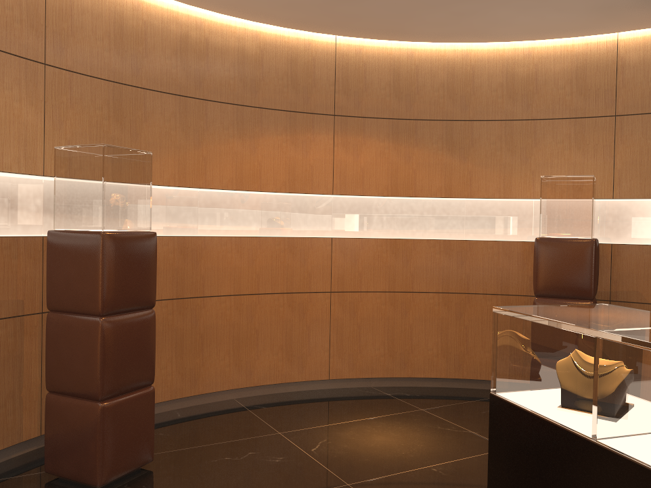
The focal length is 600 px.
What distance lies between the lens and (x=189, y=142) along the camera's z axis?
4970 mm

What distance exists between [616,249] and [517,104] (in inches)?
63.3

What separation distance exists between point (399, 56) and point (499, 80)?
3.20 feet

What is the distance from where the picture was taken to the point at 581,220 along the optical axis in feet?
15.5

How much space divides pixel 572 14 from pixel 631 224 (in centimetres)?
190

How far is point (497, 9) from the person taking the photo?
474cm

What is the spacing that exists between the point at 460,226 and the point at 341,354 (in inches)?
66.2

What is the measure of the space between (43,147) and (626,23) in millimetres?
4681

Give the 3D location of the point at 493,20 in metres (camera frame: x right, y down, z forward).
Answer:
(1.41, -1.88, 5.00)

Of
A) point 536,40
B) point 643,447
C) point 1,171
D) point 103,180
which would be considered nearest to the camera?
point 643,447

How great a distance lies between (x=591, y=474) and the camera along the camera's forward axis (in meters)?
2.01

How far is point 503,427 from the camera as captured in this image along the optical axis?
98.0 inches

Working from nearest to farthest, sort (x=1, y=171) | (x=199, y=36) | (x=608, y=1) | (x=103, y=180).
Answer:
(x=103, y=180), (x=1, y=171), (x=608, y=1), (x=199, y=36)

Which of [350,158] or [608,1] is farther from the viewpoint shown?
[350,158]

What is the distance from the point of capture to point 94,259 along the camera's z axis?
3422 millimetres

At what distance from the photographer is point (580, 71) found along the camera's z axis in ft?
17.9

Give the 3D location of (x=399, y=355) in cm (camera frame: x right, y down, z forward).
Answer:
(72, 108, 581)

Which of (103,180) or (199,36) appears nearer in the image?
(103,180)

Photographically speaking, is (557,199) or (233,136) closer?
(557,199)

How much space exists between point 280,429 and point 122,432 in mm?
1358

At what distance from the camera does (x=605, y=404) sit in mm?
1962

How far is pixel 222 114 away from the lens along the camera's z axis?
5.14m

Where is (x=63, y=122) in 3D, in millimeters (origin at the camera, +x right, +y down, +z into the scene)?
(-1805, -841, 4144)
